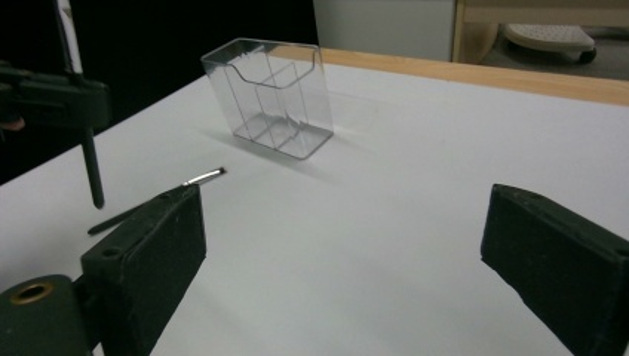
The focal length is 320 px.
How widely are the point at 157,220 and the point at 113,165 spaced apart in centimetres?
40.9

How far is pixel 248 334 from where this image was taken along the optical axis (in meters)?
0.22

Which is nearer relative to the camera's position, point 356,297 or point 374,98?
point 356,297

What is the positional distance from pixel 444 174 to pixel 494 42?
1906 mm

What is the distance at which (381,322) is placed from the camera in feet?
0.68

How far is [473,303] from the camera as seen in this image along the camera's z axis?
0.670ft

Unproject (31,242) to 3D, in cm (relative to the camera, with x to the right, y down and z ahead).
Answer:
(-28.7, 6.6, 32.6)

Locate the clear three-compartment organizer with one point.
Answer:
(270,95)

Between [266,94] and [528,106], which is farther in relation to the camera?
[528,106]

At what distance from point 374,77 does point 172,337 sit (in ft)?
1.28

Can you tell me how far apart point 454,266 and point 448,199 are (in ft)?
0.21

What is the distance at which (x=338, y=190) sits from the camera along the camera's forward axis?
303 mm

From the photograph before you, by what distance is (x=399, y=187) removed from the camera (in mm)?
292

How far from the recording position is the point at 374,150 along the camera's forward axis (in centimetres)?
33.7

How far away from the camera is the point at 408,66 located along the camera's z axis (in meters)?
0.51

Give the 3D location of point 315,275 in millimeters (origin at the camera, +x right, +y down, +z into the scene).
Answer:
(1, 73, 241)

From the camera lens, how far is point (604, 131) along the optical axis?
11.65 inches
